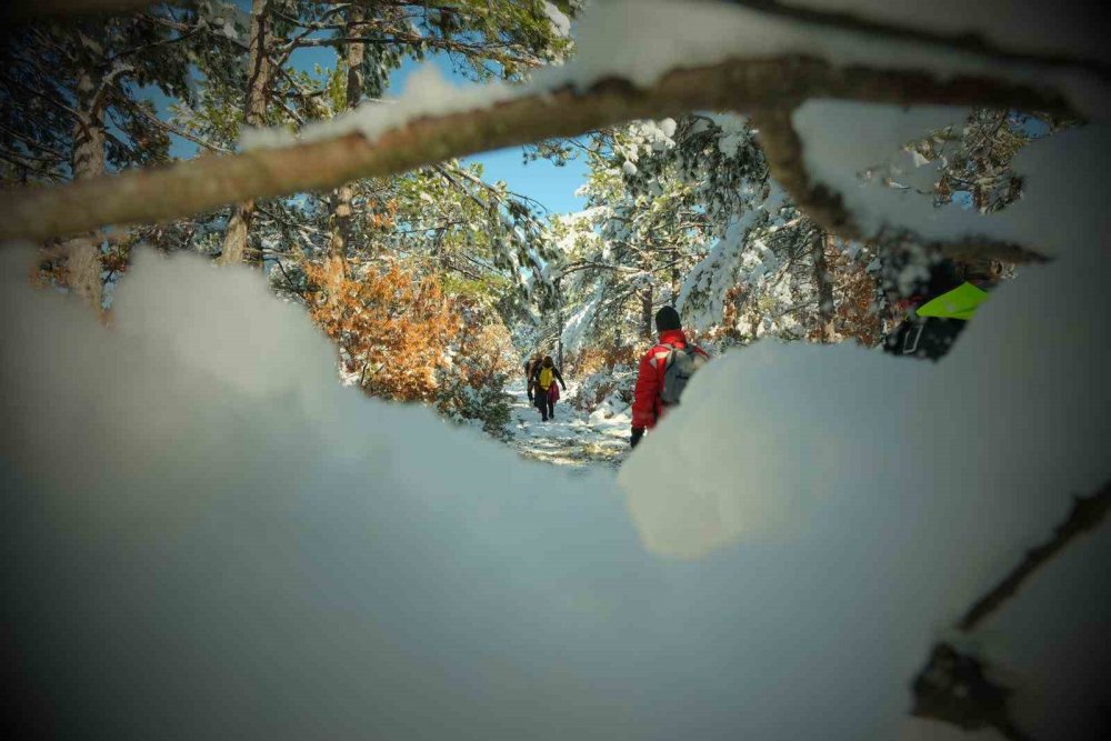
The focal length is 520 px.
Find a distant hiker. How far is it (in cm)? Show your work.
Pixel: (663, 373)
Opposite edges: (634, 447), (678, 312)
Size in the image = √((678 − 634)² + (447 − 312)²) = 142 px
True size ≈ 117.5 cm
Depth = focal length × true size / size in the image = 520 × 117.5 / 142 = 430.3 cm
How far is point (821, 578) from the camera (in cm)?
125.7
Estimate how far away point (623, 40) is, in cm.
118.3
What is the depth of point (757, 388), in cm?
137.5
